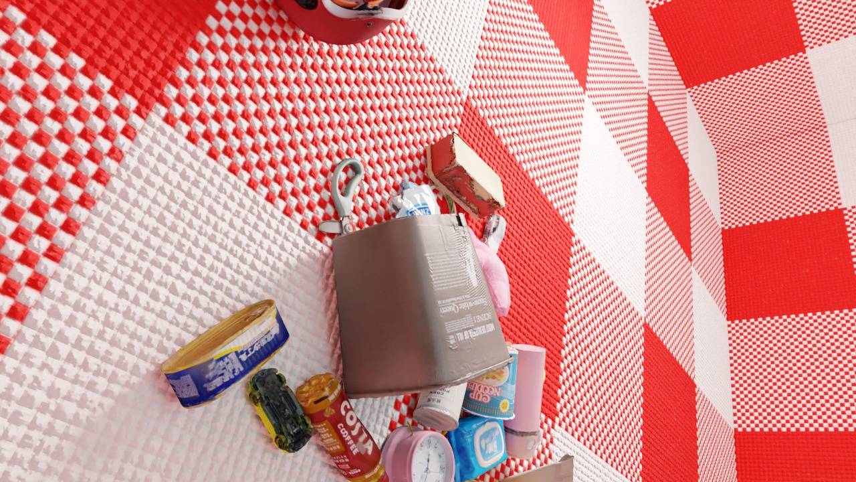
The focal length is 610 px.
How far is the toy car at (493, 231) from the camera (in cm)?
121.1
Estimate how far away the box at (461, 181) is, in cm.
112.1
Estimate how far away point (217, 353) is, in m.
0.647
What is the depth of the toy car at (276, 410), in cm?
73.1
